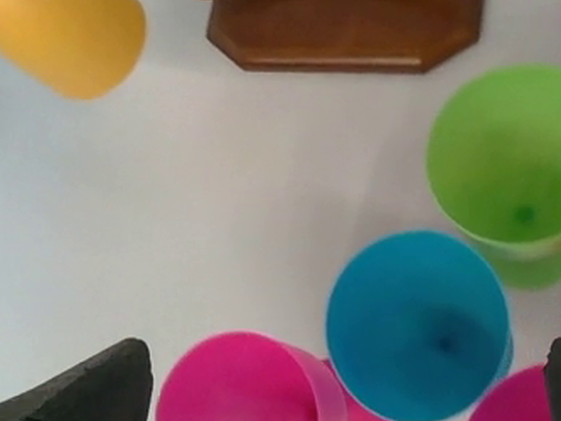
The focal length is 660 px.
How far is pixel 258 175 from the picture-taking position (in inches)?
20.23

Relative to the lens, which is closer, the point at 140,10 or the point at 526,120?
the point at 526,120

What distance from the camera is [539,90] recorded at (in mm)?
292

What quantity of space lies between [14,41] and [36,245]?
0.704 ft

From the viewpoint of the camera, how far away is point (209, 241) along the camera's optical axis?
515 millimetres

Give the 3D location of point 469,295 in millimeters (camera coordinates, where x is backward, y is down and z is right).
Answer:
(-307, 41, 91)

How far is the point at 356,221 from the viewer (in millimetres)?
475

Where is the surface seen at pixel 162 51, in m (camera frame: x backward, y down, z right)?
(-0.577, -0.131, -0.096)

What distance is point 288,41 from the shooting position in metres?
0.52

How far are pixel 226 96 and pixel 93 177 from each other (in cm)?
13.2

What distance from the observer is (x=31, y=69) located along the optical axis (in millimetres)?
436

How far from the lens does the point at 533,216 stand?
1.161ft

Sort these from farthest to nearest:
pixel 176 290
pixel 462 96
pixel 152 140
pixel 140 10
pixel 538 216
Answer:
pixel 152 140
pixel 176 290
pixel 140 10
pixel 538 216
pixel 462 96

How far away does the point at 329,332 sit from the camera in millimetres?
290

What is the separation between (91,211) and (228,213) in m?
0.12

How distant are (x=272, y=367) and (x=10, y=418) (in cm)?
26.2

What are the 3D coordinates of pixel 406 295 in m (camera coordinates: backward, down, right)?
(-0.333, 0.044, 0.065)

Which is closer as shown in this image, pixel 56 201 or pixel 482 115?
pixel 482 115

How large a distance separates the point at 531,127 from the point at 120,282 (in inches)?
13.64

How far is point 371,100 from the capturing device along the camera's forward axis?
49.6cm

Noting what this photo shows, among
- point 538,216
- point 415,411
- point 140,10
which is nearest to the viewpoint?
point 415,411

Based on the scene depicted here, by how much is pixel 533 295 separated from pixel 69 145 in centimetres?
39.9
